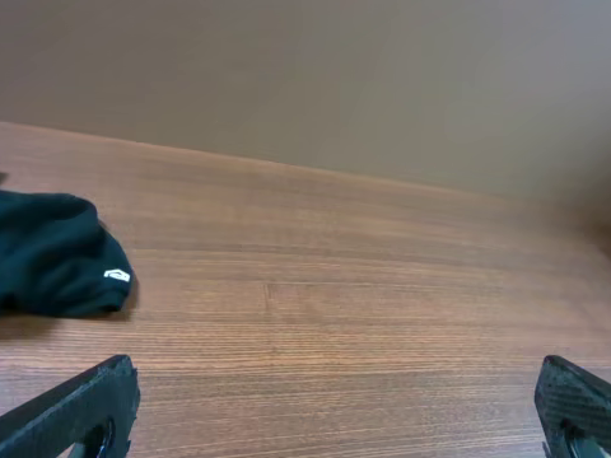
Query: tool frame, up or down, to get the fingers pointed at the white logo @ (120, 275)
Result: down
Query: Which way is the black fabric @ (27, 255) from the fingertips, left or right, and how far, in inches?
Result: 8.5 in to the left
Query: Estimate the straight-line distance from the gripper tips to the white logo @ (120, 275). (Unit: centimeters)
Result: 27.5 cm
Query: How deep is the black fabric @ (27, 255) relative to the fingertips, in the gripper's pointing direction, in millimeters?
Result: 172 mm
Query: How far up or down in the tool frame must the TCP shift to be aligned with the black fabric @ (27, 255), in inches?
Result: 2.6 in down
